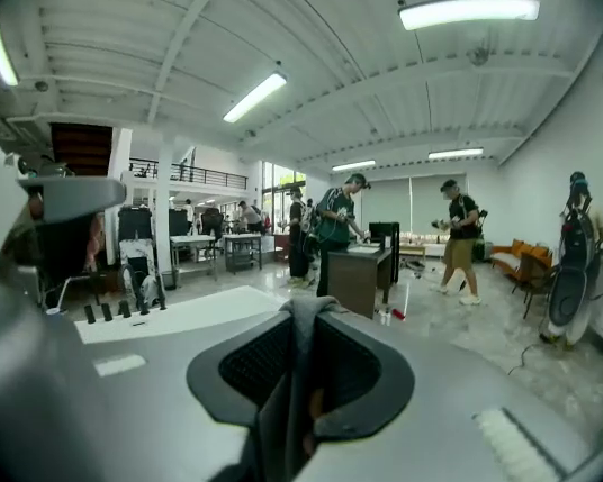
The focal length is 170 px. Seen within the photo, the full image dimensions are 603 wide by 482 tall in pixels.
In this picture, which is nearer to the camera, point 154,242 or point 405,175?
point 154,242

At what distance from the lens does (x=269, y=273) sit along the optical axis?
3.495m

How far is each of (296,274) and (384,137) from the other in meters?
3.340

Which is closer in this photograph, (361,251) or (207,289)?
(361,251)

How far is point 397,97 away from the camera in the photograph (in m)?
1.751

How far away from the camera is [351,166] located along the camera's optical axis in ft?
13.362

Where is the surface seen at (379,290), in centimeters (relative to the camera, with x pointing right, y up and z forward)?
(121.4, -78.6, 248.4)

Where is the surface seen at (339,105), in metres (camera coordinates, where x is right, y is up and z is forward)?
(0.507, 1.838, 1.873)

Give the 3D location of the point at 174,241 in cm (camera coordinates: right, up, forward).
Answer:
(-207.5, -2.7, 243.9)

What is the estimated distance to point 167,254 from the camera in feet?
7.908

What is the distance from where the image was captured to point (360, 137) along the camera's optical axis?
3.121m

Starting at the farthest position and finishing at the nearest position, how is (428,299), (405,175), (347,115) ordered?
1. (405,175)
2. (347,115)
3. (428,299)

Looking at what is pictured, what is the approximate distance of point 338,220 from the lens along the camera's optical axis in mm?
1822

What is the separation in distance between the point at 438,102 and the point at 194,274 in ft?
17.035

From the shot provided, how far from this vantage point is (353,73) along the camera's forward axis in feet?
4.735

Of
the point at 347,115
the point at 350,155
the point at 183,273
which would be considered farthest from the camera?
the point at 350,155

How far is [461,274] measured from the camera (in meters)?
2.816

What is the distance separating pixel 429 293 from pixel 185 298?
11.791 feet

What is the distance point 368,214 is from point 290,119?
13.860ft

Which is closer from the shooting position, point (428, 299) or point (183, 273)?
point (428, 299)

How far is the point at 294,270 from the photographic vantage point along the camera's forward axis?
3.108m

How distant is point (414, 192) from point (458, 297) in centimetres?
372.3

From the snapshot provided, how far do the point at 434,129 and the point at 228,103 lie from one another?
3711 millimetres
